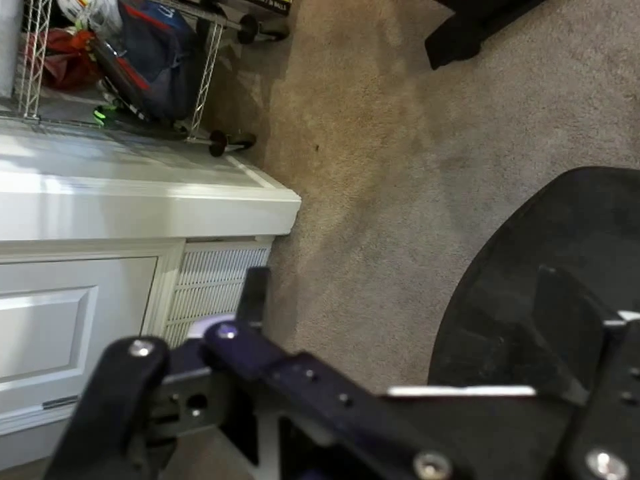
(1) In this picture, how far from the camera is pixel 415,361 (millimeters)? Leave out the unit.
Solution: 1246
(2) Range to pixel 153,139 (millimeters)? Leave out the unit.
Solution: 1565
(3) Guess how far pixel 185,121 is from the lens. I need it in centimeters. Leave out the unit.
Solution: 160.6
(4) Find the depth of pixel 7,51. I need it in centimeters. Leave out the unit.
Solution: 123.2
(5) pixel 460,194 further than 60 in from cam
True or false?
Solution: false
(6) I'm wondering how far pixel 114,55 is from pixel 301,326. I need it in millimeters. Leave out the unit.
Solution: 988
